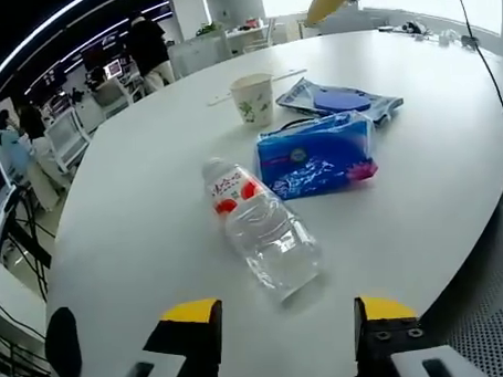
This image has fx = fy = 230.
If the image were flipped only top to bottom, which side of the blue disc would the upright paper cup be on, right or left?
Answer: left
If the blue disc were nudged slightly to the right in the image, would the gap between it and the upright paper cup in the photo shrink?
Answer: no
If the rule is 'grab the blue tissue pack unless it is farther from the camera than the blue disc', should the blue tissue pack be grabbed?
Answer: yes
After exchanging the positions of the blue disc and the blue tissue pack, would the camera see the blue tissue pack as the more distant of the two?
Answer: yes
